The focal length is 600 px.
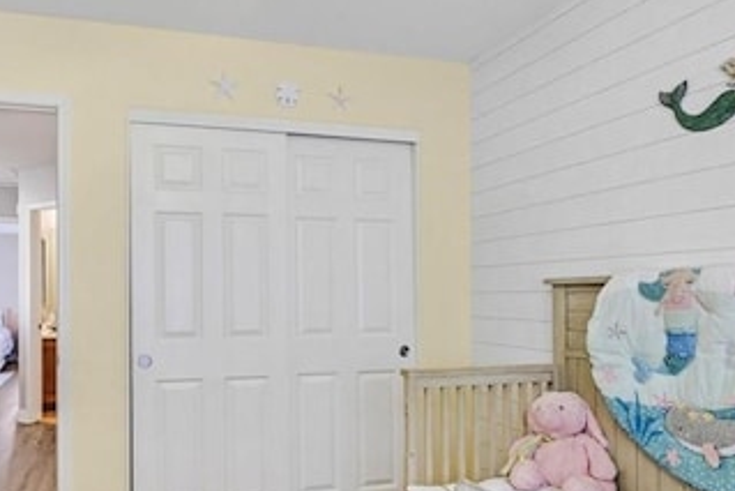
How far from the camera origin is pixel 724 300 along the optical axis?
6.71 feet

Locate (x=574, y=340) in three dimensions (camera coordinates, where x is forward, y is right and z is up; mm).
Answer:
(2692, 827, -409)

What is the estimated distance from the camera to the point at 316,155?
10.2 ft

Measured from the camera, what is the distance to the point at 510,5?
9.38 feet

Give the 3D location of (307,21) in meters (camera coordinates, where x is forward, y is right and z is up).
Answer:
(2.82, -0.30, 1.00)

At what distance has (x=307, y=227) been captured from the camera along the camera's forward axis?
10.0 ft

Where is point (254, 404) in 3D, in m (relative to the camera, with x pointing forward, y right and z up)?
(2.82, -0.56, -0.78)

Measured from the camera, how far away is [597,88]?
2688mm

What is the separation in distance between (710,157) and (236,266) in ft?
6.15

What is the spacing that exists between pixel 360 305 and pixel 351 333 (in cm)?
15

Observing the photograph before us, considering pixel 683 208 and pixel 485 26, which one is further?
pixel 485 26

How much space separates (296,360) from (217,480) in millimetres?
691

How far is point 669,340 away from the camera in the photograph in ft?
7.12

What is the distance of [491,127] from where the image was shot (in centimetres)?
332

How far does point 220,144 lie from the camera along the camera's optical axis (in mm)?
2853

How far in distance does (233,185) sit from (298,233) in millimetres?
407

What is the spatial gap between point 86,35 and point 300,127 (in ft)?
3.54

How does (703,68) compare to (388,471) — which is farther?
(388,471)

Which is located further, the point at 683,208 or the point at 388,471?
the point at 388,471

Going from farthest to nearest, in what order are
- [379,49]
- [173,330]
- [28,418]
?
[28,418] > [379,49] > [173,330]

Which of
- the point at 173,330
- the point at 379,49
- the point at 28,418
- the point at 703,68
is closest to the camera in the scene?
the point at 703,68

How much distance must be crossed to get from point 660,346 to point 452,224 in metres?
1.40

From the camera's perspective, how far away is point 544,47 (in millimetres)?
2979
